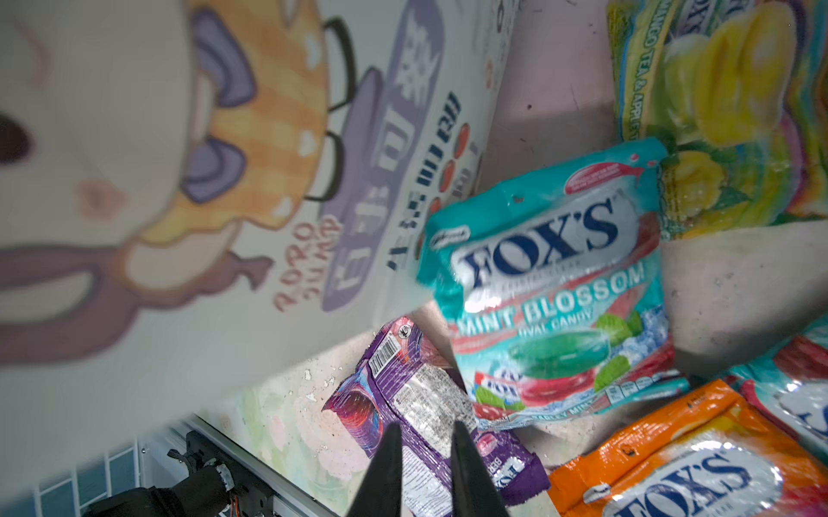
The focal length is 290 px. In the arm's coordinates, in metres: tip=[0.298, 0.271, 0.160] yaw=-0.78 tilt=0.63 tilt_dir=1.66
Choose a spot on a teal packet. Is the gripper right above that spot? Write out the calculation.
Teal packet: pixel (541, 261)
Where the gripper would land: (483, 359)
Offset right in the image ≈ 0.029 m
Offset up in the image ≈ 0.051 m
Image right, in the arm's axes = (cos(yaw), sin(yaw)) = (cos(-0.78), sin(-0.78)) = (0.711, -0.703)
Image up, in the arm's axes = (-sin(yaw), cos(yaw)) = (0.703, 0.711)
Move = offset right × image right + offset up × image up = 0.029 × (0.711, -0.703) + 0.051 × (0.703, 0.711) = (0.056, 0.016) m
New position = tip + move = (0.298, 0.271) + (0.056, 0.016) = (0.354, 0.287) m
Distance to move = √(0.056² + 0.016²) = 0.058 m
Lined up (within 0.02 m)? 0.058 ≥ 0.02, so no
